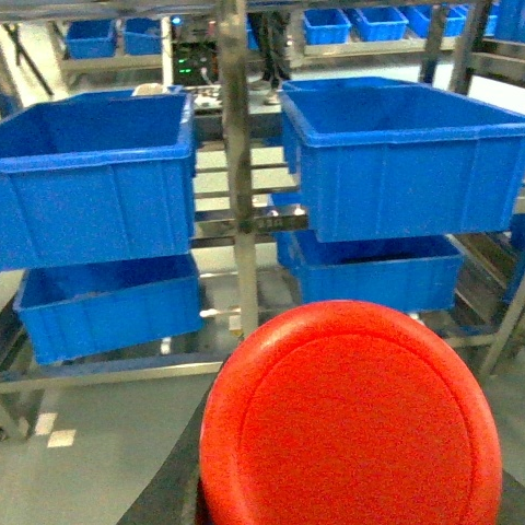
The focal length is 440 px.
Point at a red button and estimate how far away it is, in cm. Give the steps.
Position in the image: (351, 420)
Endpoints: (203, 412), (491, 412)
Span in the image = 491 - 203 = 288 px
Real span ≈ 4.3 cm
Depth = focal length * real span / span in the image = 440 * 4.3 / 288 = 6.6 cm
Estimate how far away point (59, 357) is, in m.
1.066
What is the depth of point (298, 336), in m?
0.064
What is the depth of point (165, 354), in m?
1.118
